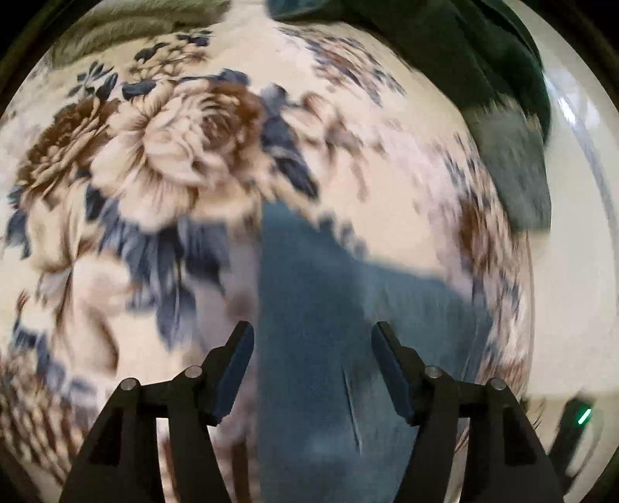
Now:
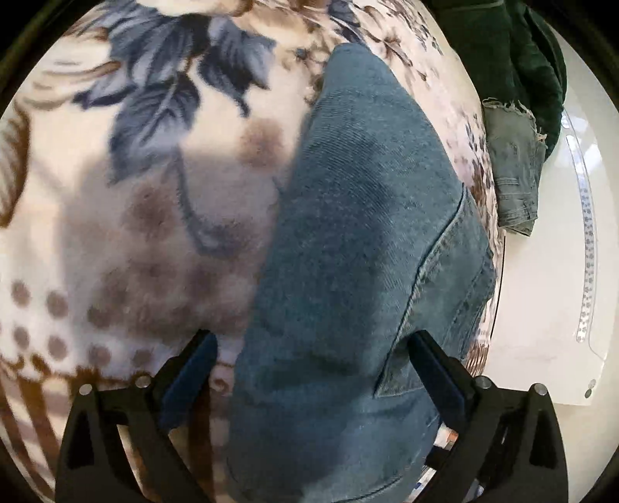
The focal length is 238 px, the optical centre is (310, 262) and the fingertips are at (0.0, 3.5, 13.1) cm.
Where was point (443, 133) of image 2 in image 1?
[409, 200]
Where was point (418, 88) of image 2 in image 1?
[372, 167]
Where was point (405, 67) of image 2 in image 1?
[353, 156]
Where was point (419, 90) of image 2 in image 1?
[373, 170]
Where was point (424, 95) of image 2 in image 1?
[381, 171]
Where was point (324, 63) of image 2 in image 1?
[263, 222]
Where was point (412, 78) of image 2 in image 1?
[363, 161]
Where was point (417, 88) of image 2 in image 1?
[370, 169]
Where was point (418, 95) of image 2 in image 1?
[371, 179]
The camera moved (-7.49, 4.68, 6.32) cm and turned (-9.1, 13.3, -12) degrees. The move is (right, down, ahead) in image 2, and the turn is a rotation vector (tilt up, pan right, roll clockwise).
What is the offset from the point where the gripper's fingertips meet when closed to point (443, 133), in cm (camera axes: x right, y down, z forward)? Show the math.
In image 1: (409, 200)
Lens distortion: too large to triangulate
Estimated depth ≈ 21.4 cm
Right of the camera ≈ 15.4 cm
Down from the camera ≈ -14.9 cm
Offset = (right, down, depth) - fingertips = (15.4, -14.9, 21.4) - (0.0, 3.5, 13.1) = (15.4, -18.4, 8.3) cm
Would the fingertips close on that exact spot? no
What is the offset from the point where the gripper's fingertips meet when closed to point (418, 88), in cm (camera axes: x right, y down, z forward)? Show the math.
In image 1: (372, 167)
Lens distortion: too large to triangulate
Estimated depth ≈ 18.4 cm
Right of the camera ≈ 11.7 cm
Down from the camera ≈ -18.7 cm
Offset = (right, down, depth) - fingertips = (11.7, -18.7, 18.4) - (0.0, 3.5, 13.1) = (11.7, -22.2, 5.3) cm
Would the fingertips close on that exact spot? no
